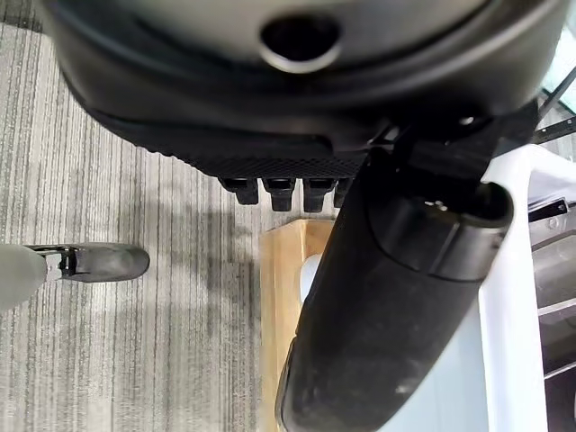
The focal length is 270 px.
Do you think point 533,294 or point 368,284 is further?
point 533,294

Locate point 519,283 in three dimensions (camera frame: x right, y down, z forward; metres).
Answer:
(0.123, 0.031, 0.154)

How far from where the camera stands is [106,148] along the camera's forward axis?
1.587 feet

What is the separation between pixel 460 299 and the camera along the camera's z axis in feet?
0.205

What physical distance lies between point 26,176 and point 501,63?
62.0 cm

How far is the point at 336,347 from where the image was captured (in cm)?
7.1

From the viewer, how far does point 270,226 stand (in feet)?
1.897

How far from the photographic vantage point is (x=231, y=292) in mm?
529

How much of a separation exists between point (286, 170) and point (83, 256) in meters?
0.487

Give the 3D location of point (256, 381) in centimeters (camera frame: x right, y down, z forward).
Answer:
(-8.8, 29.7, 52.9)

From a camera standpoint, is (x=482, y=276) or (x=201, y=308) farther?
(x=201, y=308)

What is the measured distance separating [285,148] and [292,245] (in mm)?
434

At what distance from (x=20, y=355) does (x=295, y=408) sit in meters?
0.549

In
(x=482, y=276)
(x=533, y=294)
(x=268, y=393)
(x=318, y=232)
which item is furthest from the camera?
(x=268, y=393)

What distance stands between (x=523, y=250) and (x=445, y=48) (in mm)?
158

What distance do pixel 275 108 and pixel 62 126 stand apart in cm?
60.0

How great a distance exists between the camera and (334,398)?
0.076 meters

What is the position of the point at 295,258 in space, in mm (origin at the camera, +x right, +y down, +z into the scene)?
(-11, 56, 483)

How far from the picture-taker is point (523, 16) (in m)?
0.038

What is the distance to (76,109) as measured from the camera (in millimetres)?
478

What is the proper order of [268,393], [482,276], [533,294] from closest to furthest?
[482,276] < [533,294] < [268,393]

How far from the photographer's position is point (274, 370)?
0.533 metres

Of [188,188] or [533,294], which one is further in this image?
[188,188]
